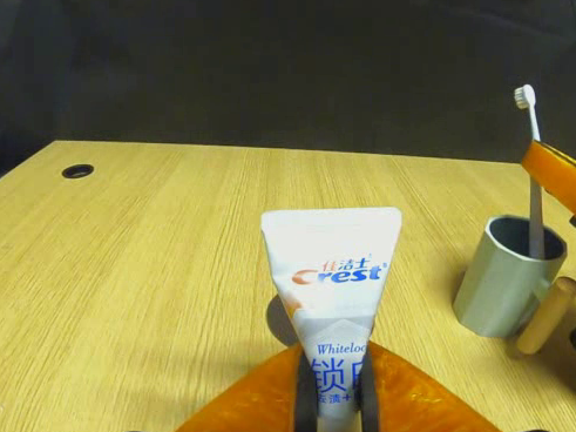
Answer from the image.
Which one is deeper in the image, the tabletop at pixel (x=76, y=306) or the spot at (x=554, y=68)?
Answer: The spot at (x=554, y=68) sits farther back.
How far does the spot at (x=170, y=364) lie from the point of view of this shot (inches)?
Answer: Around 10.8 in.
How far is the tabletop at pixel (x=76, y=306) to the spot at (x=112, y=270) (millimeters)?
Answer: Best guess: 65 mm.
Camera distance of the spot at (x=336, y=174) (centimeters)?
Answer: Roughly 55.5 cm.
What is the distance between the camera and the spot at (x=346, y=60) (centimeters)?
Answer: Roughly 49.5 cm from the viewpoint.
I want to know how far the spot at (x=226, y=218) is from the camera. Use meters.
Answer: Close to 0.459 m.
